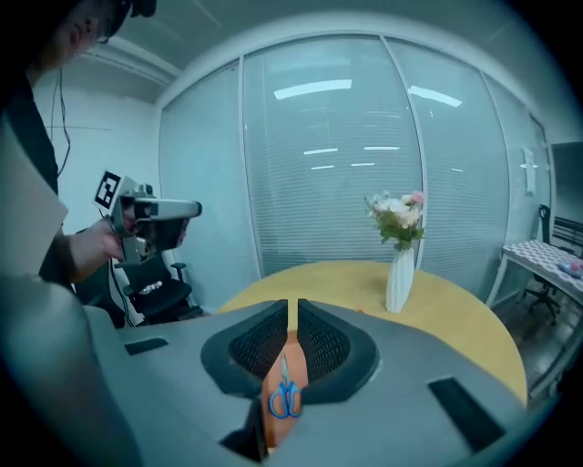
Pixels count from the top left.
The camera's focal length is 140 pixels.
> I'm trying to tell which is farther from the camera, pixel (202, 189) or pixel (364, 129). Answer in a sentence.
Pixel (202, 189), it's more distant.
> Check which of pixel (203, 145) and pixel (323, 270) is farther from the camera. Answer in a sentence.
Pixel (203, 145) is further.
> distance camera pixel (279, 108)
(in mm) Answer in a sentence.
It's roughly 690 mm from the lens.
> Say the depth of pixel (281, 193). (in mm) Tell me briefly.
Around 826 mm.
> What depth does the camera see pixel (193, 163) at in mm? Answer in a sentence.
The camera is 934 mm from pixel (193, 163).
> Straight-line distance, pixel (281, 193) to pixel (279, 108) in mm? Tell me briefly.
Approximately 554 mm.
